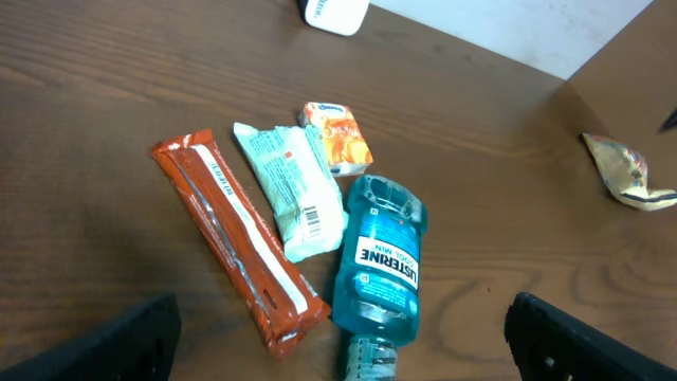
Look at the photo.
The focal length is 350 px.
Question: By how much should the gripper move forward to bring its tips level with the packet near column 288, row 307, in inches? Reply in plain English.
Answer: Along the tool axis, the packet near column 288, row 307 sits beyond the tool tip by 4.0 in.

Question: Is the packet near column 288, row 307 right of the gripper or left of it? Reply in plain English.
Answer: The lateral correction needed for the packet near column 288, row 307 is to the left.

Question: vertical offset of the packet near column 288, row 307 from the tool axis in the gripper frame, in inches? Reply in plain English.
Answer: For the arm to point straight at the packet near column 288, row 307, its up/down shift in the gripper's own frame is 3.9 in down.

